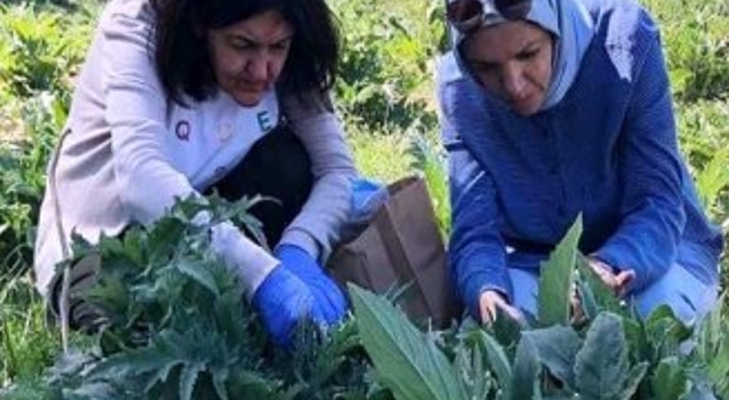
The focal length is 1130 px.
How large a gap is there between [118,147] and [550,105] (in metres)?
1.02

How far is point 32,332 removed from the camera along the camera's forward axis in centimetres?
288

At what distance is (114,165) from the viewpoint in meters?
2.67

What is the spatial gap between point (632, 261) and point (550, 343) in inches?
35.8

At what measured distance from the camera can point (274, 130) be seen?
10.1 feet

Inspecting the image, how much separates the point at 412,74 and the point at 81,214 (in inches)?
204

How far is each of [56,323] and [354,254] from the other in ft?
2.48

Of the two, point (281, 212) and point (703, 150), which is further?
point (703, 150)

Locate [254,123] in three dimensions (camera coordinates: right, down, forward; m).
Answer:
(-0.28, -0.20, 2.96)

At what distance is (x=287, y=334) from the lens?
7.32 feet

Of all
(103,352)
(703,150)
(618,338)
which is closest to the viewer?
(618,338)

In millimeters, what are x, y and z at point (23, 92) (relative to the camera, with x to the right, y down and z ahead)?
(-1943, -616, 6798)

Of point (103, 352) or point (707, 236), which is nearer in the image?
point (103, 352)

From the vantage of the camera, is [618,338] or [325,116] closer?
[618,338]

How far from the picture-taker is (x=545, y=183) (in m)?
2.93

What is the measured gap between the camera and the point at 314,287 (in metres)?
2.53

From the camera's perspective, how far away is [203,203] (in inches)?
82.1

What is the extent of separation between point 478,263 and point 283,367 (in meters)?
0.77

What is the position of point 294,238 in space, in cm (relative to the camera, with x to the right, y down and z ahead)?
(-17, 9, 278)

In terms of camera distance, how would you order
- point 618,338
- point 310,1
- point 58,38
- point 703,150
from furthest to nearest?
point 58,38 → point 703,150 → point 310,1 → point 618,338

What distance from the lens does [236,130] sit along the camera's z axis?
2924 mm

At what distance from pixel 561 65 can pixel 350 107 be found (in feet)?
12.0

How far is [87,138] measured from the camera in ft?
9.15
